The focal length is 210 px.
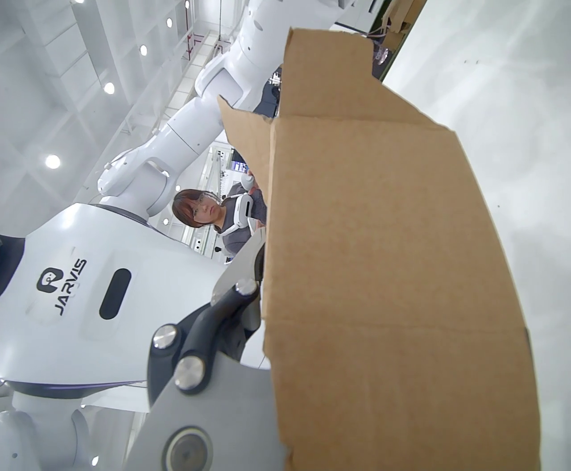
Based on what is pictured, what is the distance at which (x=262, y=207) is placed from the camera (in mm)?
1021

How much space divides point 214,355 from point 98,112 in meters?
5.79

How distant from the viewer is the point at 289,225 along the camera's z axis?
6.7 centimetres

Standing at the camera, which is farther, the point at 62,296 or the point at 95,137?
the point at 95,137

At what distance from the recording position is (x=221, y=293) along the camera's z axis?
0.09 metres

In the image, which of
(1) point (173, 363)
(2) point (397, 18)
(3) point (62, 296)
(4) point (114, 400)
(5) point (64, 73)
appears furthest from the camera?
(4) point (114, 400)

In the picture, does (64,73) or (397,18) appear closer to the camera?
(397,18)

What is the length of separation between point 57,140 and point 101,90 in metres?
1.32

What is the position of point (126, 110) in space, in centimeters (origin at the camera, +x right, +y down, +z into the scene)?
(-339.4, -260.8, 460.8)

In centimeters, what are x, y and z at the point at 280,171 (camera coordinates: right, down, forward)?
(0.1, -1.9, 7.6)

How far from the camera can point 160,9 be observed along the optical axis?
446.1 centimetres

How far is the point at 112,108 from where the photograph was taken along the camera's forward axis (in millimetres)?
4264

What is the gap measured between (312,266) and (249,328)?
0.04m

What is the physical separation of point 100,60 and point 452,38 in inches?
230.29

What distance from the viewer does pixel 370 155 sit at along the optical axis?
7.7 centimetres

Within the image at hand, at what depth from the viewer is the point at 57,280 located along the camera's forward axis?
10.00 inches

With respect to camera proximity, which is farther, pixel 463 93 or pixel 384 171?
pixel 463 93

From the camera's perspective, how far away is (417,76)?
0.36 m

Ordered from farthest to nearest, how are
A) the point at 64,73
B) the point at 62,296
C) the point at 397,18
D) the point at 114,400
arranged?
the point at 114,400
the point at 64,73
the point at 397,18
the point at 62,296

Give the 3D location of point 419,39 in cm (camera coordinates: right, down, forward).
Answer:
(26.9, -34.7, 35.7)

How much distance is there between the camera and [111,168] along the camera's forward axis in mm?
411

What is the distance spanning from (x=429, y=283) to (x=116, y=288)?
0.37 metres

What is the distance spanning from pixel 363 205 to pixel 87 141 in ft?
18.68
